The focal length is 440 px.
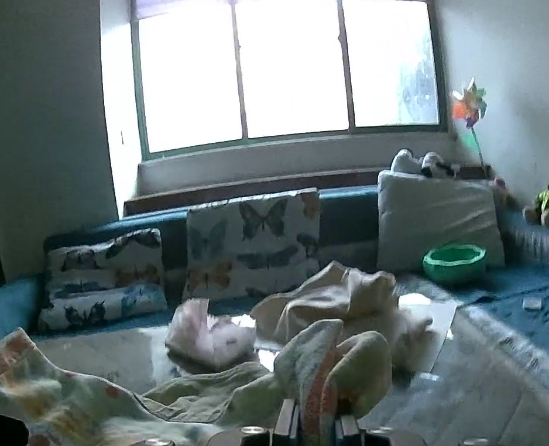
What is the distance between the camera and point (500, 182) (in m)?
2.14

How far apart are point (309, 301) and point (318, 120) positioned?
2.44 meters

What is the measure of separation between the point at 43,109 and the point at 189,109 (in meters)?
1.03

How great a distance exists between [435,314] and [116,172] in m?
1.98

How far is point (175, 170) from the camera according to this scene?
2702mm

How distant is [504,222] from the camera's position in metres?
1.89

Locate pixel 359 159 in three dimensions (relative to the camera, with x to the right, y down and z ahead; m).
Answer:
(0.536, -0.417, 2.753)

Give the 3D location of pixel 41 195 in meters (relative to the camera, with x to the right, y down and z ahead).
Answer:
(-1.236, -0.194, 2.092)

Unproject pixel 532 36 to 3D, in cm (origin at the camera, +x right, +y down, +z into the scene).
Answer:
(121.4, -98.9, 173.6)

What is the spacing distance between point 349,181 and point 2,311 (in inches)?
75.60

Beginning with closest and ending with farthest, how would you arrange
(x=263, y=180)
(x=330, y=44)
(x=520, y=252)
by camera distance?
(x=520, y=252) < (x=263, y=180) < (x=330, y=44)

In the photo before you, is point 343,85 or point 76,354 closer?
point 76,354

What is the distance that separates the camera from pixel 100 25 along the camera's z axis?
6.710 ft

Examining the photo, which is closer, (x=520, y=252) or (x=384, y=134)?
(x=520, y=252)

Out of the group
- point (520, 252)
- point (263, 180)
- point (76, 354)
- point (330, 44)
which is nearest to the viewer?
point (76, 354)

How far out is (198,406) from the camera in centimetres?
25.7

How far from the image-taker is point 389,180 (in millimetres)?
2006

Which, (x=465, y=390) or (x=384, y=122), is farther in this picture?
(x=384, y=122)

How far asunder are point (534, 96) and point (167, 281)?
198.9 centimetres

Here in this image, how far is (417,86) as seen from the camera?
2.88 metres

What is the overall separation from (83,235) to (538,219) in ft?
7.08

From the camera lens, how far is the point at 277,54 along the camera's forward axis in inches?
110.50

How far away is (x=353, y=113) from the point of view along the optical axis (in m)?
2.87
